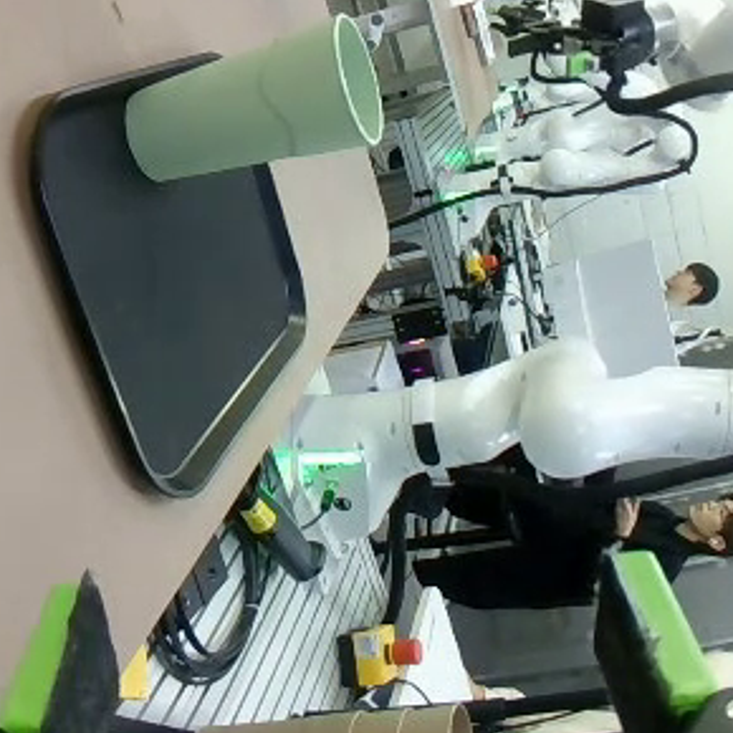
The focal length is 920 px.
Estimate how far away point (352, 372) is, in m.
2.50
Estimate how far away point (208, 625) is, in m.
0.84
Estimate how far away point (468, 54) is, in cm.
258.7
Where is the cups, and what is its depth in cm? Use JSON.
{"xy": [251, 102], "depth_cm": 56.1}
